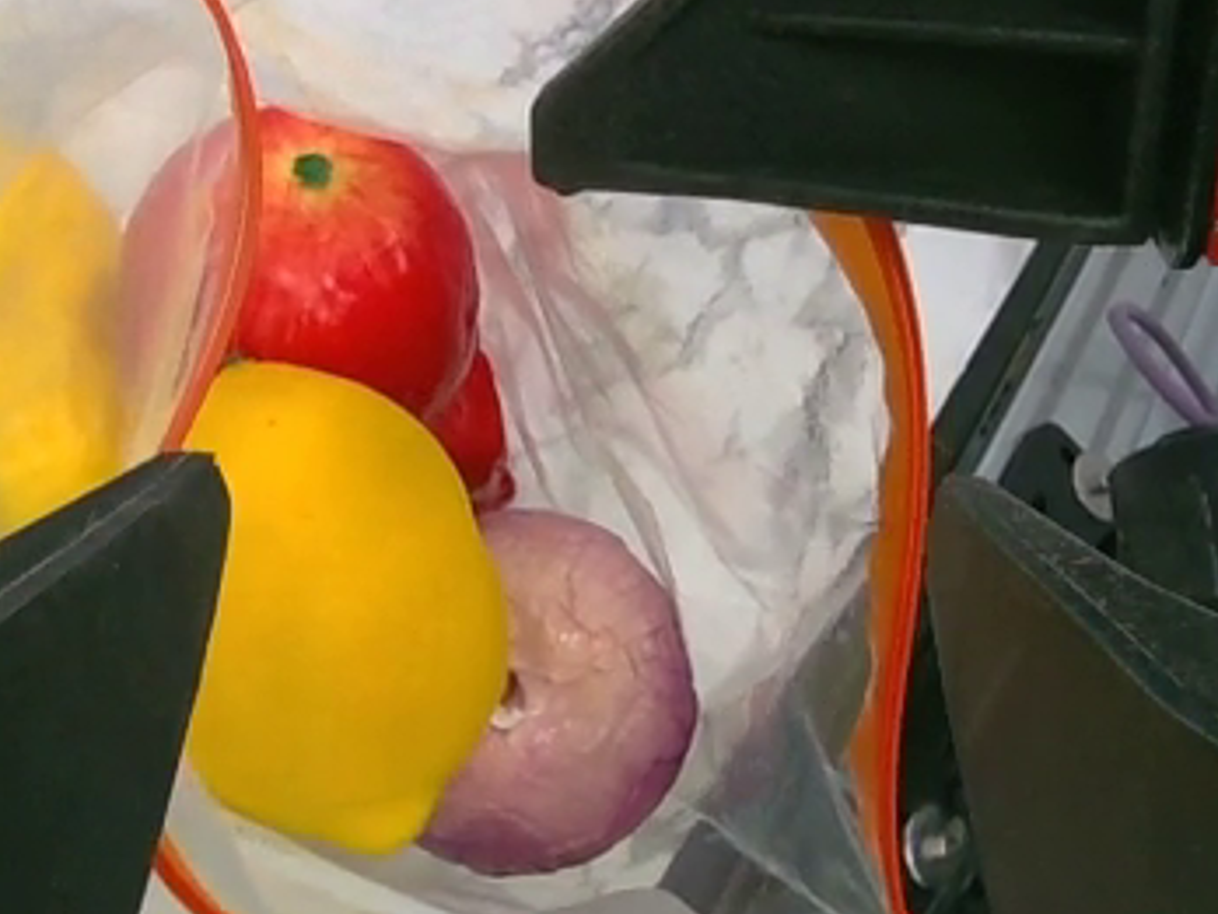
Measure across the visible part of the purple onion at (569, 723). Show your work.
True span ≈ 6.9 cm
Endpoints: (538, 874), (609, 535)
Span in the image = √((609 - 538)² + (874 - 535)²) = 346 px
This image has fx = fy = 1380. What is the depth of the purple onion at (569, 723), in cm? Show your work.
Distance = focal length × true span / span in the image = 1380 × 6.9 / 346 = 27.5 cm
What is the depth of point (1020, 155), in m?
0.175
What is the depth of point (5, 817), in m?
0.099
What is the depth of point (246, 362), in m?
0.262
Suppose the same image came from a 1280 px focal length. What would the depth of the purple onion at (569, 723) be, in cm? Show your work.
Distance = focal length × true span / span in the image = 1280 × 6.9 / 346 = 25.5 cm
